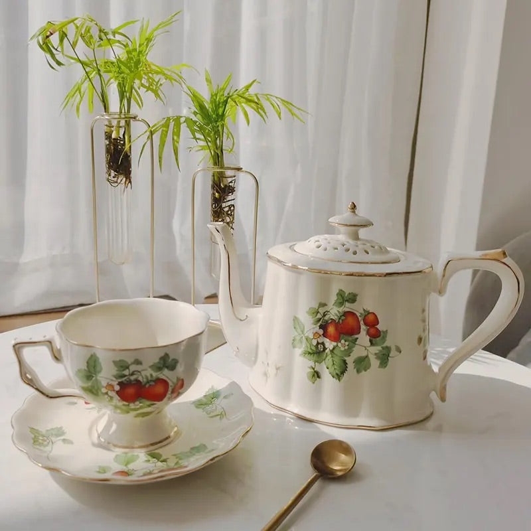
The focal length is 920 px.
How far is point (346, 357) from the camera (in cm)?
62.9
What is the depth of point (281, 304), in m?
0.654
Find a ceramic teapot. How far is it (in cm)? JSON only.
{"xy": [352, 325], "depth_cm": 62.7}
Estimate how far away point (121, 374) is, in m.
0.560
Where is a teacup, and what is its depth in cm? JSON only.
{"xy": [127, 365], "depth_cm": 55.7}
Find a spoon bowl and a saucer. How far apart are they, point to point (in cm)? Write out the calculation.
Spoon bowl: pixel (332, 458), depth ≈ 58.7 cm
Saucer: pixel (93, 462), depth ≈ 56.2 cm
Offset in the image plane ≈ 14.8 cm
Depth offset = 58.7 - 56.2 = 2.5 cm
Straight-line distance = sqrt(offset in the image plane^2 + depth offset^2) = sqrt(14.8^2 + 2.5^2) = 15.0 cm
